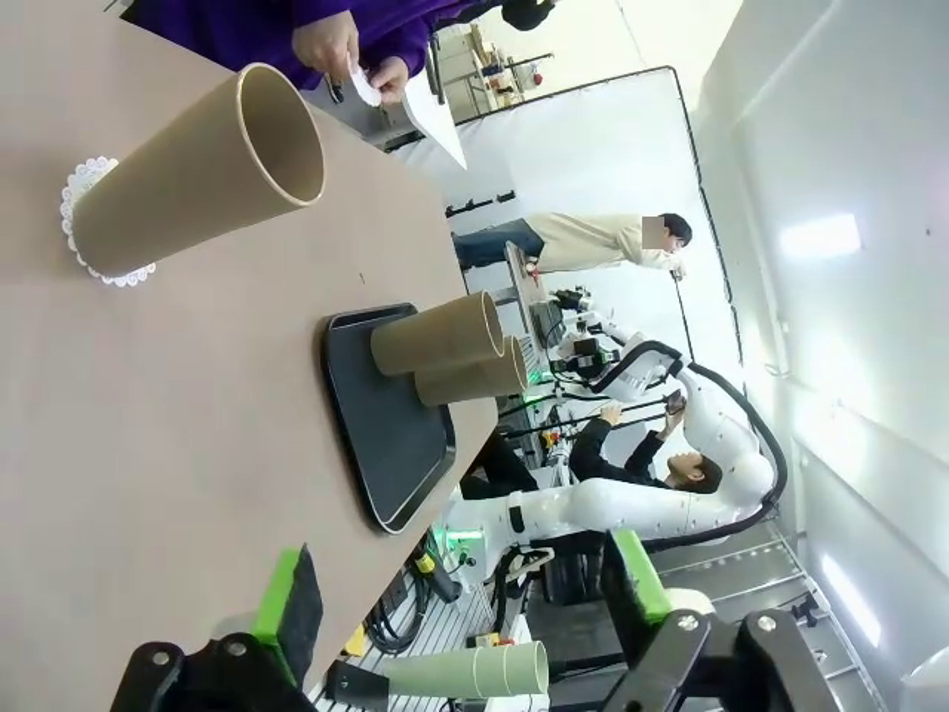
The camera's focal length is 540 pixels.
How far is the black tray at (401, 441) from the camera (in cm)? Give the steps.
Physical span ~ 26.1 cm
Edges: (358, 311), (420, 503)
Span in the image = sqrt((420 - 358)**2 + (503 - 311)**2) = 202 px
Depth = focal length * physical span / span in the image = 540 * 26.1 / 202 = 69.8 cm
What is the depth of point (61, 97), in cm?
25.5
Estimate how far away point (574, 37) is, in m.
3.662
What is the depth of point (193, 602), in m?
0.302
